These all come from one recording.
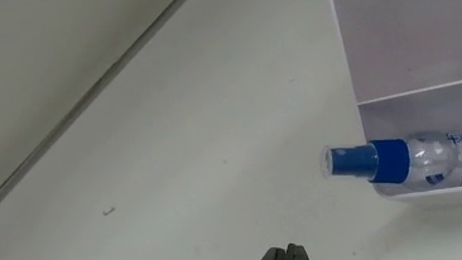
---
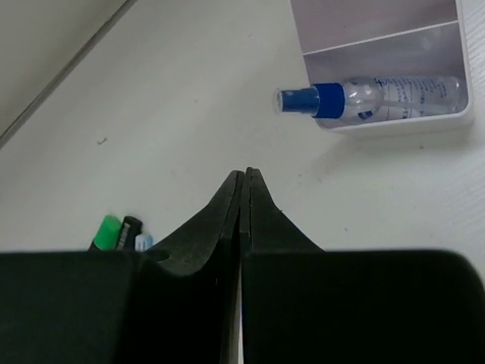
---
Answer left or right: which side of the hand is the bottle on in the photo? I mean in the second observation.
Right
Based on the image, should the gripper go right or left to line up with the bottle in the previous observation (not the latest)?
Right
